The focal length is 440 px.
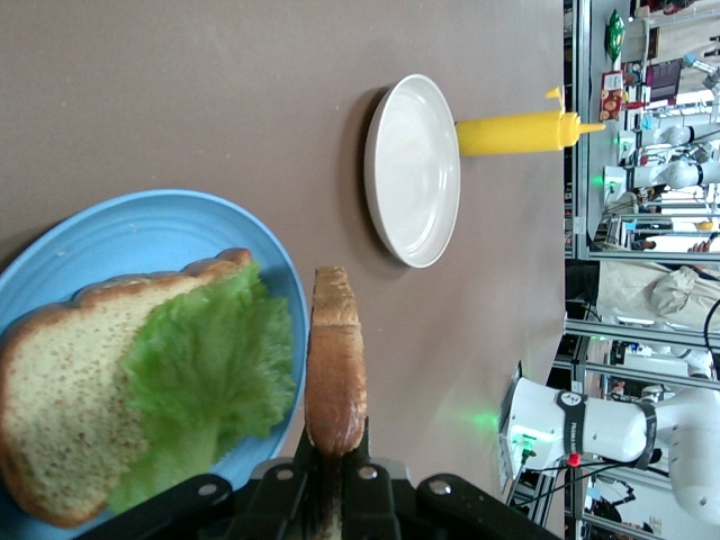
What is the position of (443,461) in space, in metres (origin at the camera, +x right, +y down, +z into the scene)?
(0.120, 0.279, 0.647)

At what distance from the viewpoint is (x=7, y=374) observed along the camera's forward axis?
6.87 inches

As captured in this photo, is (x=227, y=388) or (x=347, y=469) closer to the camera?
(x=347, y=469)

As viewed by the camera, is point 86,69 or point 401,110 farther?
point 401,110

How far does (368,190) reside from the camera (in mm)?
406

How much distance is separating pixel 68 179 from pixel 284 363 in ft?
0.53

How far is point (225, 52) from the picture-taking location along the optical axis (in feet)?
0.91

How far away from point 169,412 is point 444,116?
434 millimetres

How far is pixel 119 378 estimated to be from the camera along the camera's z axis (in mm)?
207

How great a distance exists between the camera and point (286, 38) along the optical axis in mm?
323

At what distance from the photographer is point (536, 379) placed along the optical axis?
121.6cm

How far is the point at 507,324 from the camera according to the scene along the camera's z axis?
3.000 ft

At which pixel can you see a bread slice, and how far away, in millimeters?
(68, 394), 191 millimeters

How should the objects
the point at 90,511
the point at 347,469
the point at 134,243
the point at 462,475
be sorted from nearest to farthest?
the point at 347,469 → the point at 90,511 → the point at 134,243 → the point at 462,475

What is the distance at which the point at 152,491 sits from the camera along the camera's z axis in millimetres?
202

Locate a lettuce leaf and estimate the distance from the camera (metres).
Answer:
(208, 377), 0.231 metres

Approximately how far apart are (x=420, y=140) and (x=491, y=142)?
0.12 metres

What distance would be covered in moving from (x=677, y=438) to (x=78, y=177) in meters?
1.08

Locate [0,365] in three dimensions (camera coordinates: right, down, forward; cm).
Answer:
(-14.6, 3.6, 17.3)
